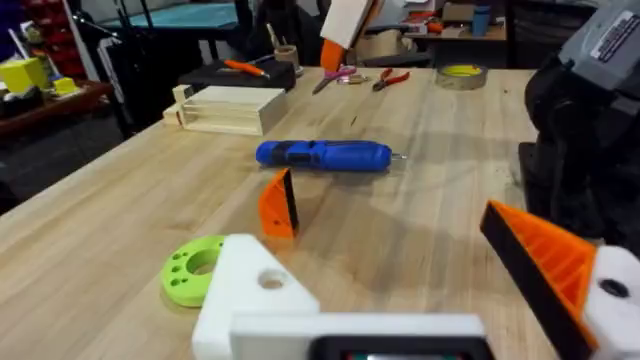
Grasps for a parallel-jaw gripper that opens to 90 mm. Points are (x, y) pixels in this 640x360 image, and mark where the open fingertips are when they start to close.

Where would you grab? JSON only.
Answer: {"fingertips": [[245, 207], [309, 185]]}

